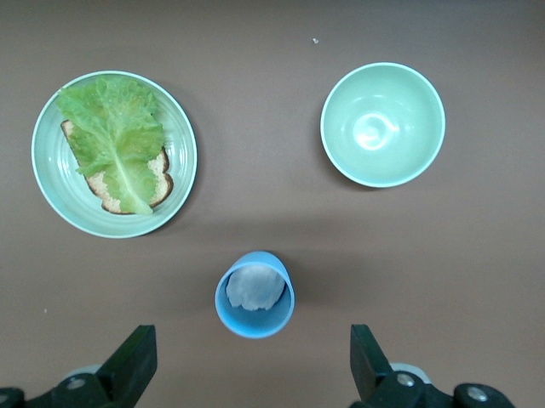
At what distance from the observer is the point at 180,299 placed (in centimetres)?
43.5

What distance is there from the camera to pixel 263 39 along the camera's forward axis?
15.99 inches

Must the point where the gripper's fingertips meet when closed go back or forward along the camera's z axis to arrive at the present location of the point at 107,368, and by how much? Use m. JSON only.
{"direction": "back", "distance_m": 0.049}

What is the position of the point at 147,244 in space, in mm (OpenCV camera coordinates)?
(-166, 48, 429)

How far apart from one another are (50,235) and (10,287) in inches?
3.58

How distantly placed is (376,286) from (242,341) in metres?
0.192

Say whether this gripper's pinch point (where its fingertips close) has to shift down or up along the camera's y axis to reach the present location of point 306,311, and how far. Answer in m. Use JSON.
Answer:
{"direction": "down", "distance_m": 0.075}

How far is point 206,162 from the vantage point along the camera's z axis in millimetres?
419

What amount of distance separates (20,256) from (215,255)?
10.25 inches

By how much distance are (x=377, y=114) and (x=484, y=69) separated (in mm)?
149

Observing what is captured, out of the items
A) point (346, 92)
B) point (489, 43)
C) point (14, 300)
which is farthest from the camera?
point (14, 300)

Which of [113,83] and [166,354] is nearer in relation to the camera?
[113,83]

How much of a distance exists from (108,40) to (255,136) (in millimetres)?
219

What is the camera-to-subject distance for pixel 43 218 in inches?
16.83

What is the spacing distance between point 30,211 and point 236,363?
337 millimetres

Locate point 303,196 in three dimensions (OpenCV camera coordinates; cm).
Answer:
(3.6, -1.4, 42.1)

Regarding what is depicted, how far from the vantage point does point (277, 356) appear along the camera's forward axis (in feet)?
1.444

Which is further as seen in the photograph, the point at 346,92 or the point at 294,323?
the point at 294,323

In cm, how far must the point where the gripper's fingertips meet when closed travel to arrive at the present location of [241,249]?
26.6

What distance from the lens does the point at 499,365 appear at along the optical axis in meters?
0.437

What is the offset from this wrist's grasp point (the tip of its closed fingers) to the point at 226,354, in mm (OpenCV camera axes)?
(-56, 136, 276)

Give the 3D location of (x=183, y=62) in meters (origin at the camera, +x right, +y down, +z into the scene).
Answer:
(-0.114, -0.181, 0.409)

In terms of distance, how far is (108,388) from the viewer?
0.111m

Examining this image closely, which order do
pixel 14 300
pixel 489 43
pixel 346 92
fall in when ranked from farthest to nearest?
pixel 14 300
pixel 489 43
pixel 346 92

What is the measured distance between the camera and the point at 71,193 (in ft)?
1.345

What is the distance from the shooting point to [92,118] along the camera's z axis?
0.378 meters
